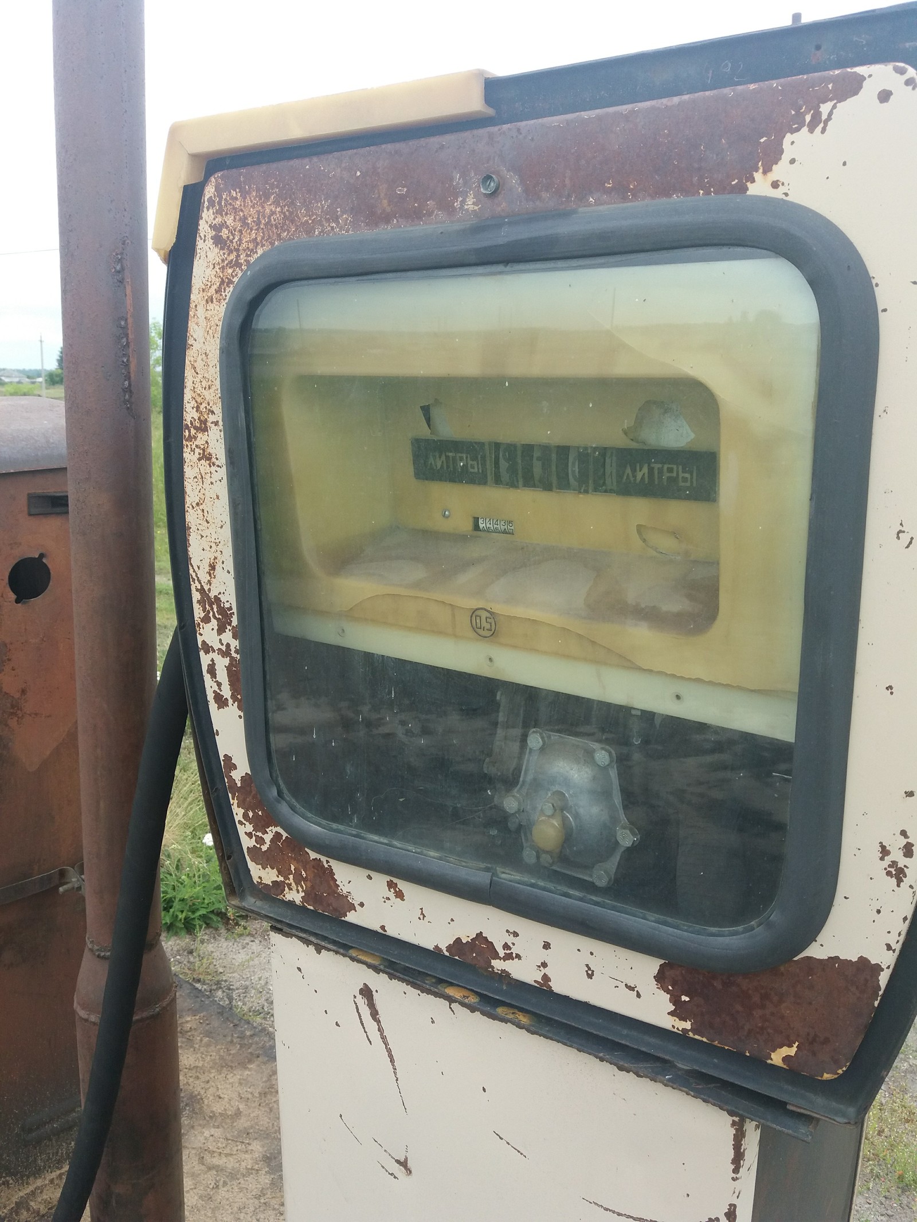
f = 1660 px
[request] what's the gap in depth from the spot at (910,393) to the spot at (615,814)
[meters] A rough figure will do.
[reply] 0.2 m
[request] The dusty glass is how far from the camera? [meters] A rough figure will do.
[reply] 1.3 m
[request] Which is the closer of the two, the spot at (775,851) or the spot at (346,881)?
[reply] The spot at (775,851)
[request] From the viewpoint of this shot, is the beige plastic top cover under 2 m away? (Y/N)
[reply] Y
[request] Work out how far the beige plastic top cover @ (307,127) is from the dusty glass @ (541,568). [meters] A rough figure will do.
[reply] 0.4 m
